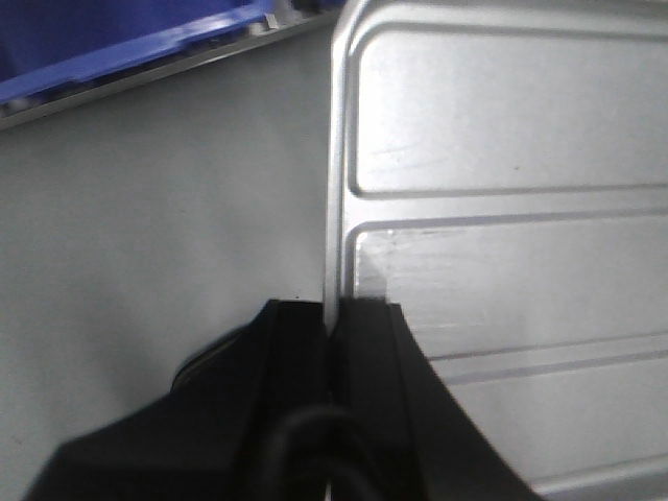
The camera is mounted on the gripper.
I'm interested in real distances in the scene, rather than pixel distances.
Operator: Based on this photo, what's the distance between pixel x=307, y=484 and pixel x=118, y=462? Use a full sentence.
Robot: The vector from pixel x=307, y=484 to pixel x=118, y=462 has a length of 0.03m.
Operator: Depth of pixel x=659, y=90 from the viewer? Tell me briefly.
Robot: The z-distance from the camera to pixel x=659, y=90 is 0.15m.
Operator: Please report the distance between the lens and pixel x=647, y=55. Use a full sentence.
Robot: From where the picture was taken, pixel x=647, y=55 is about 0.14m away.
